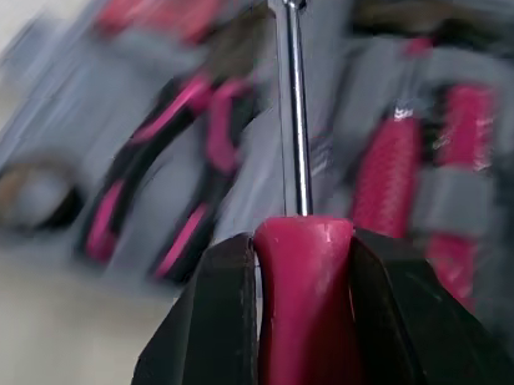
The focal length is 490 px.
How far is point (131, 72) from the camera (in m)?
0.243
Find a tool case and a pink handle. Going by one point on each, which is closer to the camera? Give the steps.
Tool case: pixel (85, 89), depth ≈ 23.7 cm
Pink handle: pixel (391, 166), depth ≈ 20.2 cm
Compare the depths: 20.2 < 23.7
Closer to the camera: pink handle
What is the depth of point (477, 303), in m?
0.181
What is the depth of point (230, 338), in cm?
6.5
